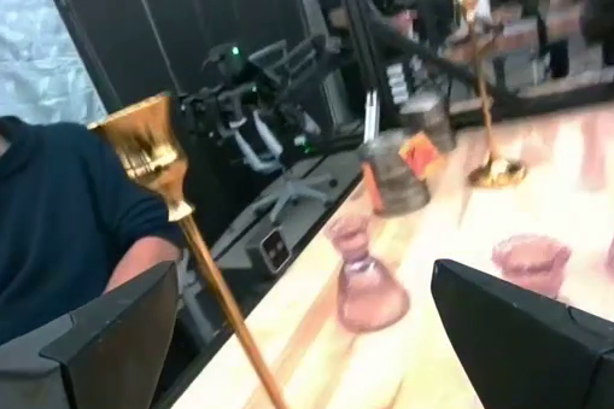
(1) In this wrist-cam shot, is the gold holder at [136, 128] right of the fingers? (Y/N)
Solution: N
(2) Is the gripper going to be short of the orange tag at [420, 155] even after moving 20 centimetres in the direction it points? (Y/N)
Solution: Y
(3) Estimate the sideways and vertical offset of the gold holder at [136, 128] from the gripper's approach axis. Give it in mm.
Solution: 59 left, 36 up
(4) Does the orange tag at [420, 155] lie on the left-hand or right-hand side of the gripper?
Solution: right
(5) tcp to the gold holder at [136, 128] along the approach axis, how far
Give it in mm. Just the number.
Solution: 40
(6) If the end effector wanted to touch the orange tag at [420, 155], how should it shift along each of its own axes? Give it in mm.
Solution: 162 right, 44 down, 375 forward
